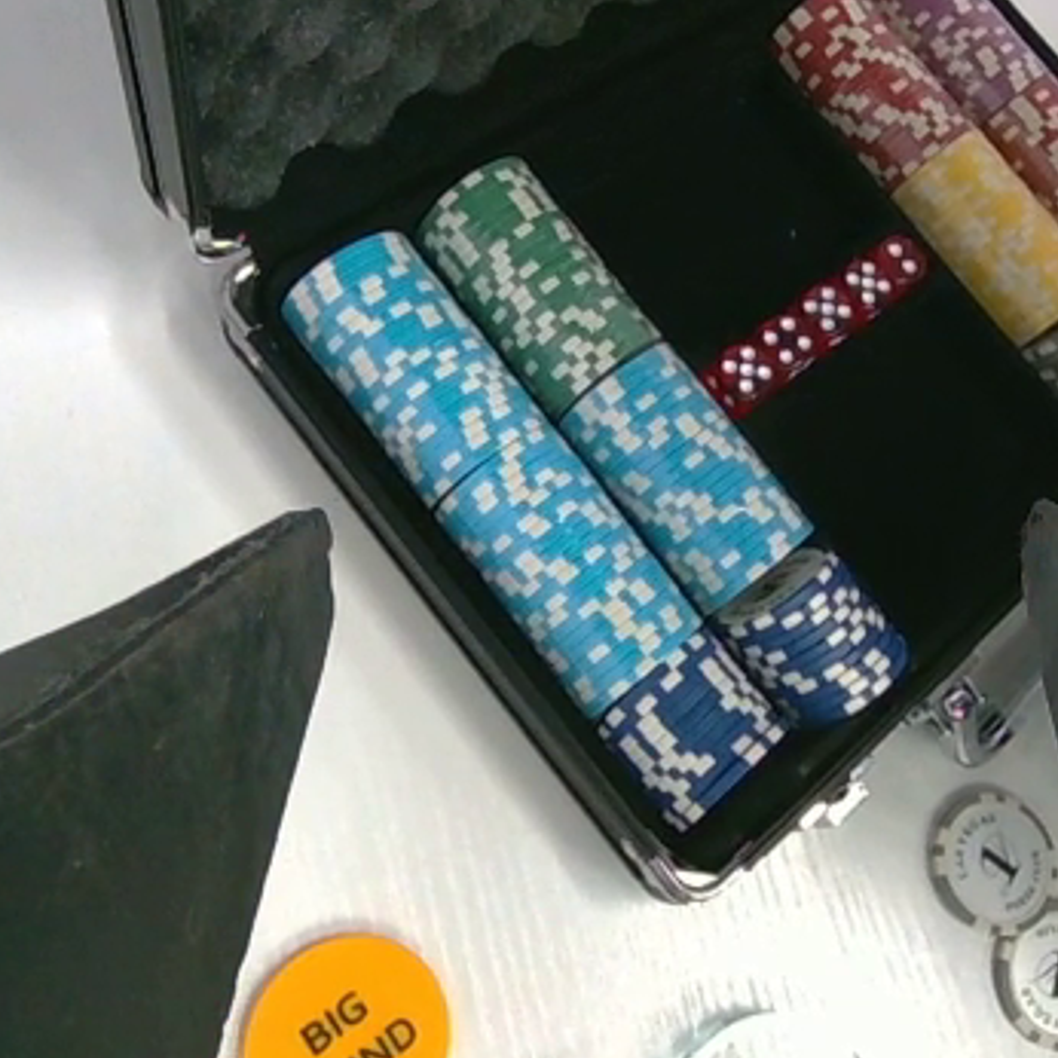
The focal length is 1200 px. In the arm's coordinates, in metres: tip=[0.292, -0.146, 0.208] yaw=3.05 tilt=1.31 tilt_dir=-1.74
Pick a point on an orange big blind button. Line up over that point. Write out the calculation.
Orange big blind button: at (350, 1022)
Where the gripper would land: (466, 748)
Gap right in the image: about -0.024 m
Gap up in the image: about -0.065 m
Image right, in the arm's axes = (cos(yaw), sin(yaw)) = (cos(3.05), sin(3.05)) = (-0.996, 0.091)
Image up, in the arm's axes = (-sin(yaw), cos(yaw)) = (-0.091, -0.996)
Move = gap right * image right + gap up * image up = -0.024 * (-0.996, 0.091) + (-0.065) * (-0.091, -0.996) = (0.030, 0.063) m
Goal = tip + move = (0.292, -0.146) + (0.030, 0.063) = (0.322, -0.083) m
Length of the move = sqrt(0.030^2 + 0.063^2) = 0.070 m
Lined up before moving (within 0.02 m)? 0.070 >= 0.02, so no
